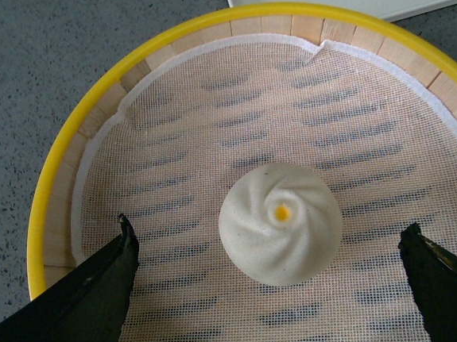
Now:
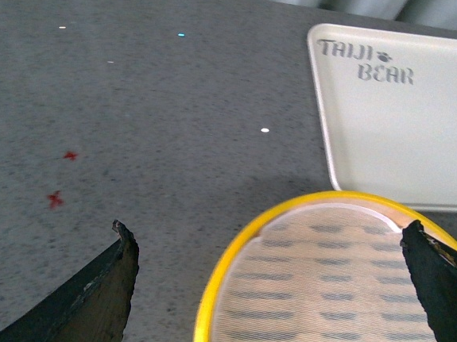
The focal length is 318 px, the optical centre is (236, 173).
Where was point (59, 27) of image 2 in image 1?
out of view
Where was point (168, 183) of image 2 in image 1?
[48, 103]
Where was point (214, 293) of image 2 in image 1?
[42, 191]
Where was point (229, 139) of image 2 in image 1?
[112, 31]
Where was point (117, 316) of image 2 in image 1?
on the gripper
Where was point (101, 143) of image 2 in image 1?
out of view
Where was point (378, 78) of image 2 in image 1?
out of view
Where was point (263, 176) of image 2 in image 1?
hidden
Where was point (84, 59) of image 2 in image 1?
out of view
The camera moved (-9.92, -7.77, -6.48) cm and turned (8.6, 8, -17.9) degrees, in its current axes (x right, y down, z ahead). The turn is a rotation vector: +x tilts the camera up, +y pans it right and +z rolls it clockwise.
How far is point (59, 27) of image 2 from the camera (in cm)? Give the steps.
Same point in image 1: out of view, so can't triangulate
Depth by eye: about 38.7 cm
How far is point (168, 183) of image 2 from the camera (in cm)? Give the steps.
Same point in image 1: (48, 103)
Lens distortion: small
With the camera's turn undone = (48, 103) rotated by (-8.6, -8, 17.9) degrees = (18, 83)
Disparity in x = 18 - 168 = -150 px
Pixels from centre = 18 - 236 = -218 px
Depth = (focal length * move right - pixels from centre * move ahead) / disparity = (318 * (-9.92) - (-218) * (-6.48)) / (-150) = (-3154.56 - 1412.64) / (-150) = -4567.2 / (-150) = 30.4 cm
